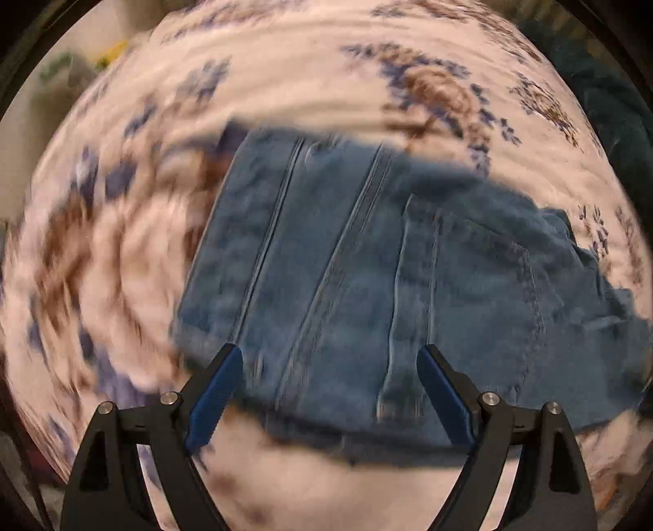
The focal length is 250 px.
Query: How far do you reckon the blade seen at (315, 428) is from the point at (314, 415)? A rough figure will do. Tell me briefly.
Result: I can't see the blade here.
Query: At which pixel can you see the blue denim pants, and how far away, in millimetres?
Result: (388, 278), 142 mm
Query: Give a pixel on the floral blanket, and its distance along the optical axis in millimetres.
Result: (286, 74), 189 mm
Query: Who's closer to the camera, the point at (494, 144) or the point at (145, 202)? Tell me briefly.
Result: I'd say the point at (145, 202).
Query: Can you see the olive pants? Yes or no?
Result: no
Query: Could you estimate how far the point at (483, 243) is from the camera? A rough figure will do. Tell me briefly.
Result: Somewhere near 159 mm.
